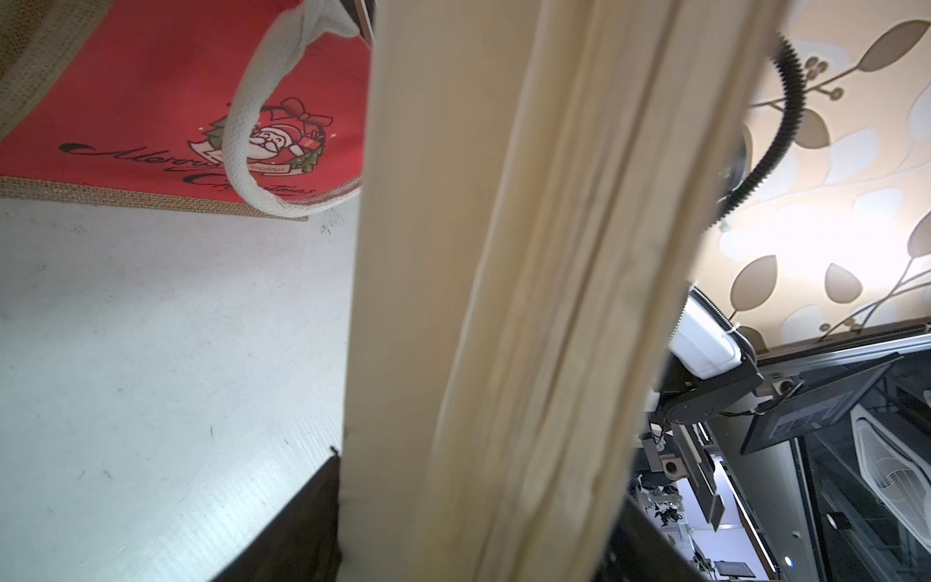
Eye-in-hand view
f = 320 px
Q: Sideways distance, fingertips to the bag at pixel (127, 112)?
[A] 7.6 in left
[B] 7.6 in right
A: A
Q: Along the gripper's forward direction, how far do the fingertips have left to the bag?
[A] 5.8 in
[B] 8.8 in
[C] 3.8 in
A: A
